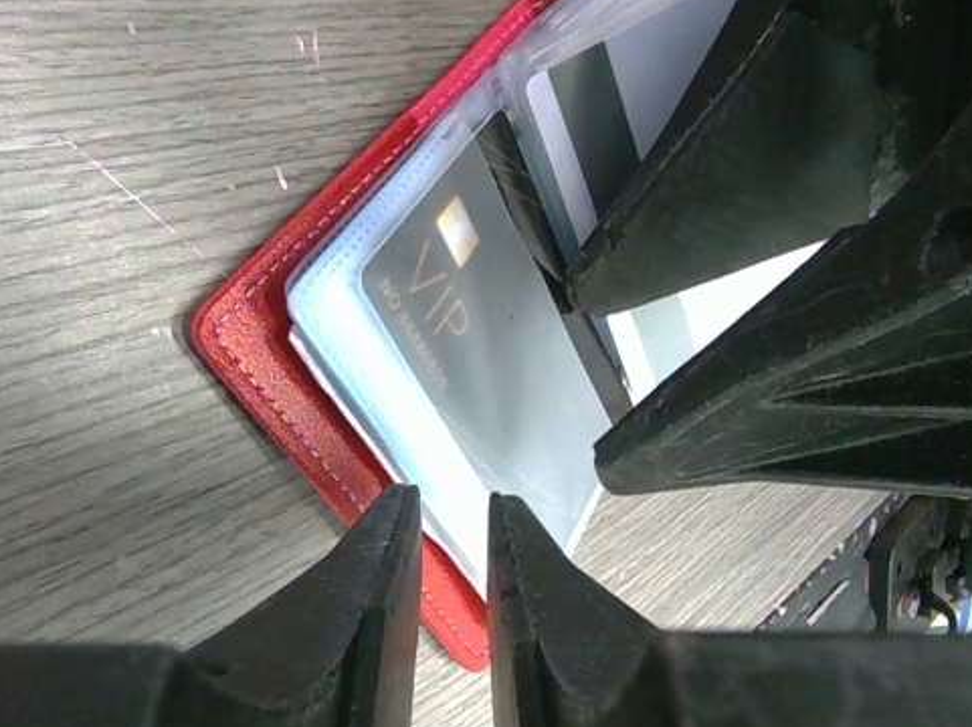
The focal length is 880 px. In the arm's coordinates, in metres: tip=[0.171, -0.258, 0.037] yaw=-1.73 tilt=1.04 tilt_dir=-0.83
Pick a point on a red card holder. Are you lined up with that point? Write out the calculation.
Red card holder: at (241, 324)
Where the gripper would land if lowered straight down: (359, 488)
Offset right in the picture ~ -0.026 m
Offset up in the picture ~ 0.031 m
Picture right, in the arm's axes = (cos(yaw), sin(yaw)) = (cos(-1.73), sin(-1.73)) = (-0.159, -0.987)
Picture up, in the arm's axes = (-sin(yaw), cos(yaw)) = (0.987, -0.159)
Move = offset right * picture right + offset up * picture up = -0.026 * (-0.159, -0.987) + 0.031 * (0.987, -0.159) = (0.035, 0.021) m
Goal = tip + move = (0.171, -0.258) + (0.035, 0.021) = (0.206, -0.237) m
Distance to move = sqrt(0.035**2 + 0.021**2) = 0.041 m
Lined up (within 0.02 m)? 0.041 >= 0.02, so no
